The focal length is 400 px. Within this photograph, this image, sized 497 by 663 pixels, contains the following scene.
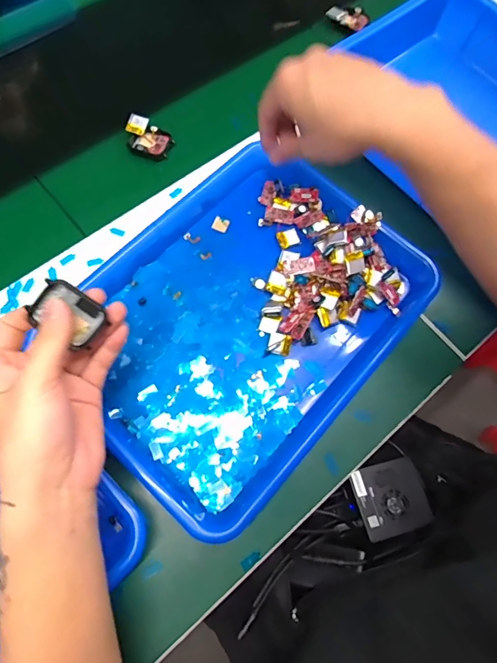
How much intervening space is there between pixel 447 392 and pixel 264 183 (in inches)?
36.79

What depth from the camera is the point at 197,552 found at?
335 mm

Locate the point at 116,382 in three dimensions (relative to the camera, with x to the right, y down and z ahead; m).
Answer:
(-0.119, 0.046, 0.361)

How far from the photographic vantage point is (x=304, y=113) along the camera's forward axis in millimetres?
294

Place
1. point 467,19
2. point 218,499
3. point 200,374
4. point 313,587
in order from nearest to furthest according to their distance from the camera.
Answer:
point 218,499, point 200,374, point 313,587, point 467,19

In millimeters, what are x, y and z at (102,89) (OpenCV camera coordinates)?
(-323, -537, 891)

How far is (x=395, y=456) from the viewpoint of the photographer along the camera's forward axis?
463mm

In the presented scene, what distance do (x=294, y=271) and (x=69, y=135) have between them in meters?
0.81

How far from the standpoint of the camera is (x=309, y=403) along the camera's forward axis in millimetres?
367

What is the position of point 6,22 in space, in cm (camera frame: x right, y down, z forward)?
(-33.4, -42.7, 55.4)

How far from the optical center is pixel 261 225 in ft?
1.38

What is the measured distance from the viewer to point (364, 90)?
0.911 ft

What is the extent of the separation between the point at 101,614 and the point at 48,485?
101 millimetres

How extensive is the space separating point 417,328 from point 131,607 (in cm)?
35.1

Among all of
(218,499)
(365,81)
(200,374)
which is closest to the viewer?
(365,81)

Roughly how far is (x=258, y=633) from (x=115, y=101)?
1029 millimetres

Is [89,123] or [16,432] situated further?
[89,123]

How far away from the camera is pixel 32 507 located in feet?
0.75

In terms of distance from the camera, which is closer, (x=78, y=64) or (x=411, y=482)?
(x=411, y=482)

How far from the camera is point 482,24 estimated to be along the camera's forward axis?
473 mm

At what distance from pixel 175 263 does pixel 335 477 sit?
0.834 feet

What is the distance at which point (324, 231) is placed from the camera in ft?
1.34
